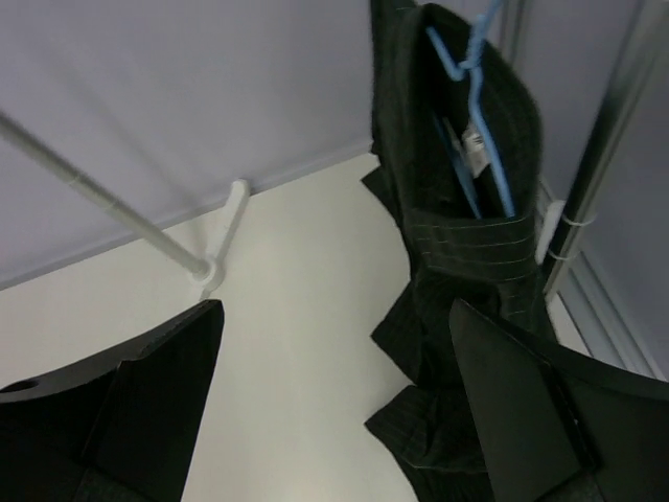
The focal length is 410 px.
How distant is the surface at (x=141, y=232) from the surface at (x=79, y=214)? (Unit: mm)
234 millimeters

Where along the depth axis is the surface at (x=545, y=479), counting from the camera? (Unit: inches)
3 inches

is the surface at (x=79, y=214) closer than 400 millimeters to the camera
No

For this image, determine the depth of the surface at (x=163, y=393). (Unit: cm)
10 centimeters

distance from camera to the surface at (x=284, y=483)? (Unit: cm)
55 centimeters

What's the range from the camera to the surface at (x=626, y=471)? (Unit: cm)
6 centimeters

